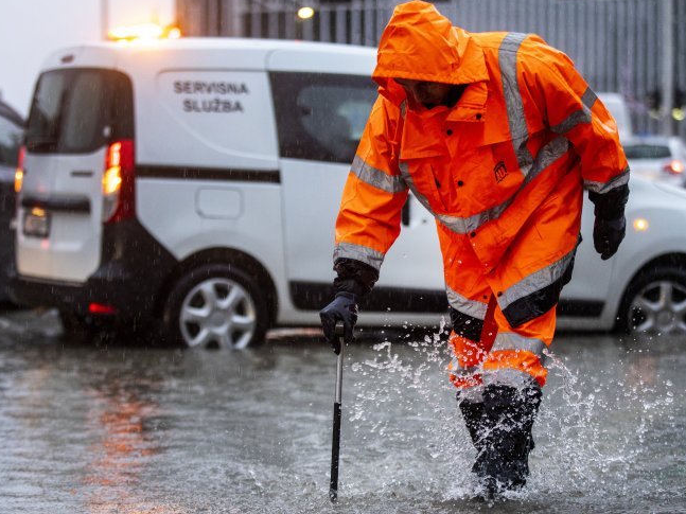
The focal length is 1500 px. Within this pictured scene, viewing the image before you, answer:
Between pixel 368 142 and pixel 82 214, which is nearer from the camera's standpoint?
pixel 368 142

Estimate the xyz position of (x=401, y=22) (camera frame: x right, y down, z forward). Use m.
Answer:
(0.18, -0.72, 4.60)

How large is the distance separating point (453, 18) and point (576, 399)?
2436 inches

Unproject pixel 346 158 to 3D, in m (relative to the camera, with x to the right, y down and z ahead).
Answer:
(0.02, -0.60, 9.04)

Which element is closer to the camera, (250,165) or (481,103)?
(481,103)

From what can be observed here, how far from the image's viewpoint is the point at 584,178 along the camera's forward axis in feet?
16.3

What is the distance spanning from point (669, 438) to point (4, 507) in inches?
106

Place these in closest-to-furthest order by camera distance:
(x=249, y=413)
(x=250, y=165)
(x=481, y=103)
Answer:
(x=481, y=103) < (x=249, y=413) < (x=250, y=165)

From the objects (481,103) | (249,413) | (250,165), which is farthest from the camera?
(250,165)

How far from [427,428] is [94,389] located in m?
2.12

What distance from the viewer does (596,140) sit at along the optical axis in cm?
483

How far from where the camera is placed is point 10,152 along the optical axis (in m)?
11.3

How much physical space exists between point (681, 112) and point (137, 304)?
34.8m

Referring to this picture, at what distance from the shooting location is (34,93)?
943 centimetres

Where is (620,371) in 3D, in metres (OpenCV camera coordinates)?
(1.49, 0.62, 8.05)

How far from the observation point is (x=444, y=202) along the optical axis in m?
4.92

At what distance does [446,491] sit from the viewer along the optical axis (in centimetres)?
504

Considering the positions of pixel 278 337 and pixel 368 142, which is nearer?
pixel 368 142

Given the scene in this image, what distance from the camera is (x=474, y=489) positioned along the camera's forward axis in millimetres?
4946

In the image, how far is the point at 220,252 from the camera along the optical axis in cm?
905

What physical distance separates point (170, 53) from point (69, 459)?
12.2 ft

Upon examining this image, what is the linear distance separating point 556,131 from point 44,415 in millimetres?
3109

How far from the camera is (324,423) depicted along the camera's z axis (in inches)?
258
